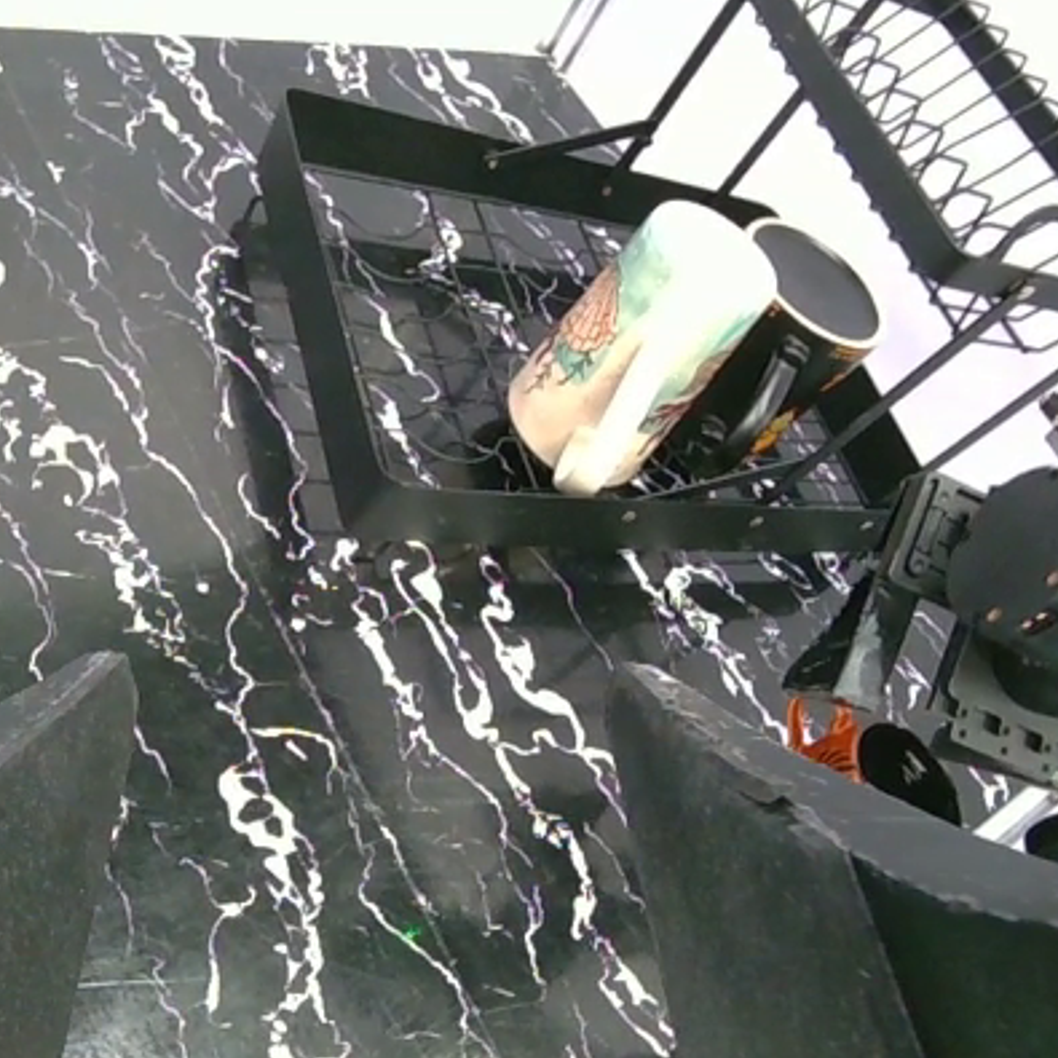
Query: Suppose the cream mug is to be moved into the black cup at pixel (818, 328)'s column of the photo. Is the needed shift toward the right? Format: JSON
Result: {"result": "yes"}
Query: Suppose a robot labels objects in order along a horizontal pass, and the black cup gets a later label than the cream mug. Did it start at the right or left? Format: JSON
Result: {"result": "left"}
